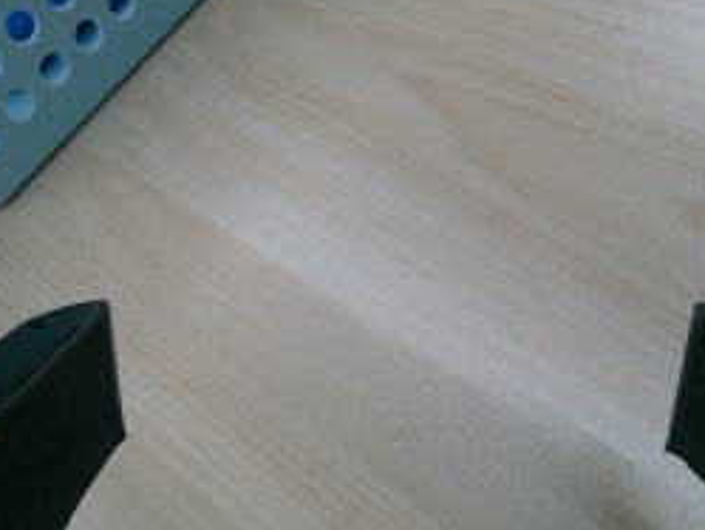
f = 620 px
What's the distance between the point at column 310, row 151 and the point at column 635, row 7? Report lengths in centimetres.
Somewhere around 10.3cm.
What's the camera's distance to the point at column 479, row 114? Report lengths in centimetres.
Close to 17.4cm.
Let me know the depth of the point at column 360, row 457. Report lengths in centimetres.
Looks like 13.5cm.
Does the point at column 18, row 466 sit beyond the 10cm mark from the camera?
No
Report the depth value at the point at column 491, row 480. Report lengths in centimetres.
12.9cm, roughly.
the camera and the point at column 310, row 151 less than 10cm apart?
No
